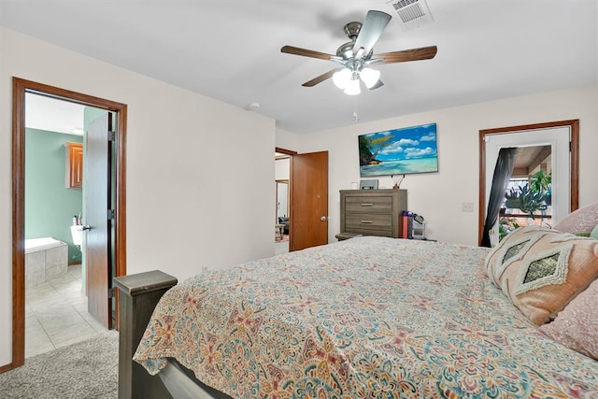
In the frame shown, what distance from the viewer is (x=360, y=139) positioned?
4.31 metres

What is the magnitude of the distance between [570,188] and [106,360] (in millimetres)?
4626

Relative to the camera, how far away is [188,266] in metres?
3.06

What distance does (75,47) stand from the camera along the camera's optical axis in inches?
86.3

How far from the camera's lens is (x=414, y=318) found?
886mm

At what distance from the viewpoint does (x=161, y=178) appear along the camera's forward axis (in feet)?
9.32

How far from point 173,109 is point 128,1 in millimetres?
1308

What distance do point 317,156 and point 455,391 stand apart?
172 inches

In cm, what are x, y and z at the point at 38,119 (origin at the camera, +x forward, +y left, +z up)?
(405, 386, 119)

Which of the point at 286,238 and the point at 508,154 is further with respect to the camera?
the point at 286,238

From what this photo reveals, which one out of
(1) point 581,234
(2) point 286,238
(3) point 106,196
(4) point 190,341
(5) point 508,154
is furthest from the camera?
(2) point 286,238

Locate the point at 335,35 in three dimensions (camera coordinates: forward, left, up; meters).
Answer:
(1.98, -0.27, 1.19)

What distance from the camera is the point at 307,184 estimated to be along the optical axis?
492cm

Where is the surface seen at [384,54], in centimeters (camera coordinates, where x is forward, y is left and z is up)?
(178, -56, 95)

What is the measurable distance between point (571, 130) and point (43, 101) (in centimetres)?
611

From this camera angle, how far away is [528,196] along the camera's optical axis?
3129 mm

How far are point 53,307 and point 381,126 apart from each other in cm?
475

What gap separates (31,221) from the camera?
4711 mm

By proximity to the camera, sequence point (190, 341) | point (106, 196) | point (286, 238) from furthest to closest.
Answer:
point (286, 238), point (106, 196), point (190, 341)

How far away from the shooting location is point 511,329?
0.80 metres

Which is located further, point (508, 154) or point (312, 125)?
point (312, 125)

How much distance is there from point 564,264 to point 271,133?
3.64 metres
